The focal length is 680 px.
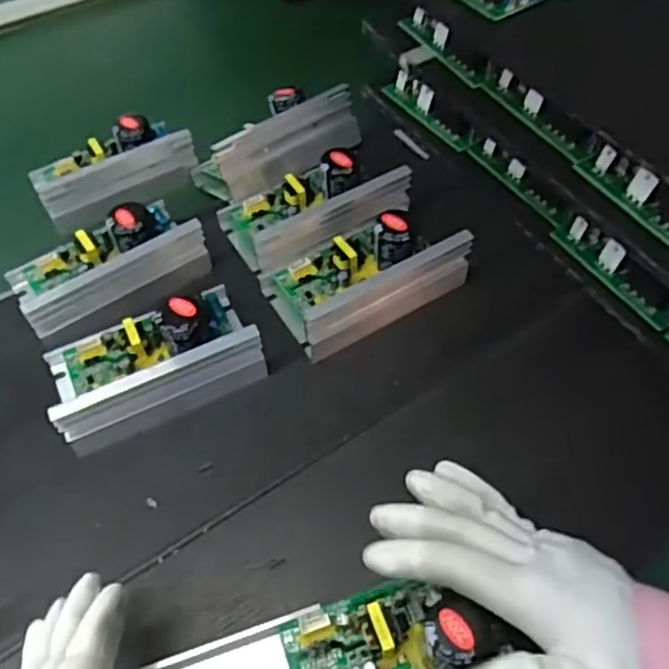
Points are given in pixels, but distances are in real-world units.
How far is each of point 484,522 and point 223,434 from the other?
170mm

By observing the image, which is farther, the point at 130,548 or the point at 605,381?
the point at 605,381

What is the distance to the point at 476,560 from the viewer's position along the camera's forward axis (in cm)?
31.8

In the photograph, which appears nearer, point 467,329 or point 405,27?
point 467,329

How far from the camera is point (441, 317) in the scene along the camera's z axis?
0.50m

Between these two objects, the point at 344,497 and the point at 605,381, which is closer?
the point at 344,497

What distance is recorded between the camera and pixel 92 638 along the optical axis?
29.5 centimetres

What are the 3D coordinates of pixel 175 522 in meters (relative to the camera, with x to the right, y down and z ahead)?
(-0.094, 0.111, 0.400)

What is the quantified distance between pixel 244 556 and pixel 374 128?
1.337 ft

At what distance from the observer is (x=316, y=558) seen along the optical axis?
1.264 feet

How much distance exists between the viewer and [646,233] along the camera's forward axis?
0.45 m

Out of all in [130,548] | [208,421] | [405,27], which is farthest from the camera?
[405,27]

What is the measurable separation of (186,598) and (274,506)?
6.9 cm

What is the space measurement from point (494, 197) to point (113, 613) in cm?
39.8

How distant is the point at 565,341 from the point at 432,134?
0.22 m

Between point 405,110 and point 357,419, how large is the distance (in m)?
0.31

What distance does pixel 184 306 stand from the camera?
422mm

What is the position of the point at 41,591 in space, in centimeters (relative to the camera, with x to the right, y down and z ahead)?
(-16.4, 14.4, 38.0)

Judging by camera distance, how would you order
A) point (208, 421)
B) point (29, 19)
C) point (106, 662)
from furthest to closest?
point (29, 19)
point (208, 421)
point (106, 662)

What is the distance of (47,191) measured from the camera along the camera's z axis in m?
0.54

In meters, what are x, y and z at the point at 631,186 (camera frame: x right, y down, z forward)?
(0.197, -0.098, 0.449)

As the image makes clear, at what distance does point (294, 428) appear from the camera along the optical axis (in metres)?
0.43

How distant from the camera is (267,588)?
14.72 inches
